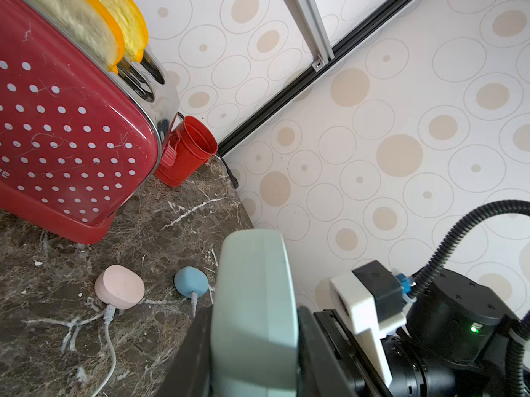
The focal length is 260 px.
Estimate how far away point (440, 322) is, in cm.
22.3
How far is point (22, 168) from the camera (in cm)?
25.9
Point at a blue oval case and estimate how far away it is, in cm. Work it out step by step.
Location: (191, 281)
Opposite edges: (174, 281), (208, 281)
Apparent size = 208 - 174 = 34 px
Real size ≈ 5.7 cm
Distance from the camera = focal length * real size / apparent size = 260 * 5.7 / 34 = 43.6 cm
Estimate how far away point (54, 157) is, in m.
0.26
